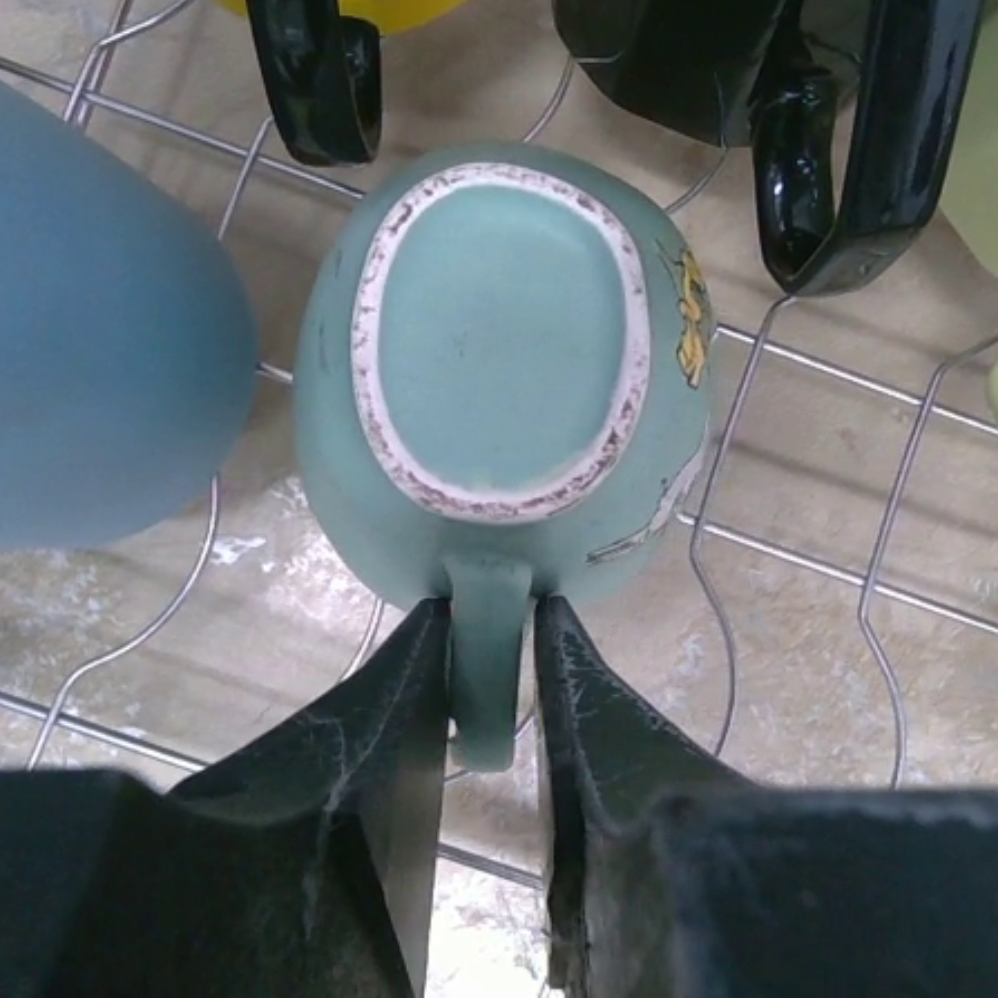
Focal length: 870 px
Relative to the teal mug at column 503, row 371, tell me if the handle at column 822, row 248 is right or left in the image.
Right
Is the teal mug at column 503, row 371 under 6 inches wide? Answer yes or no.
Yes
